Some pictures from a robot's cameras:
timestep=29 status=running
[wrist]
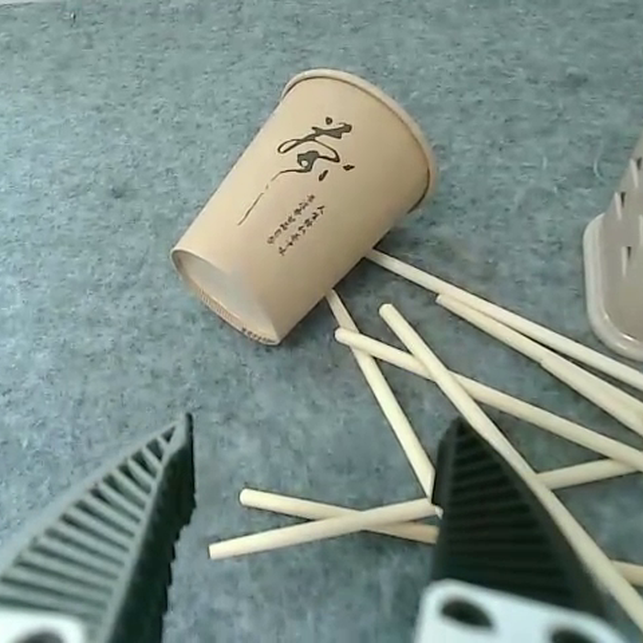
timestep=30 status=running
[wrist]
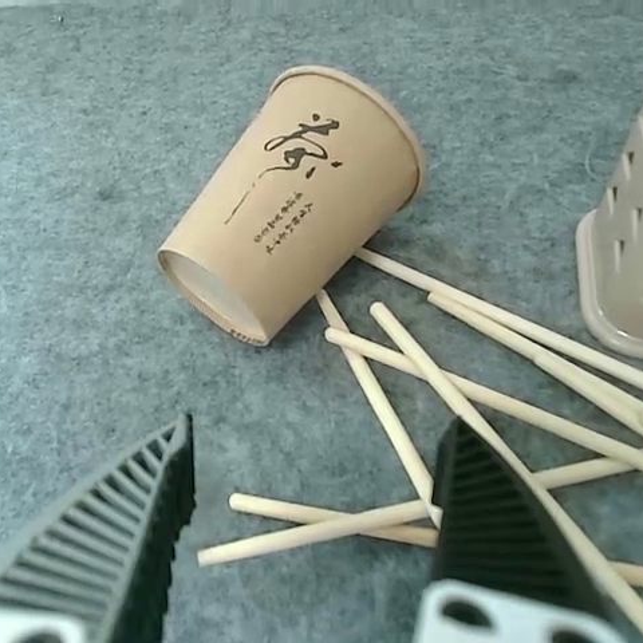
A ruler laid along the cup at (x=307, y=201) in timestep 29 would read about 9.4 cm.
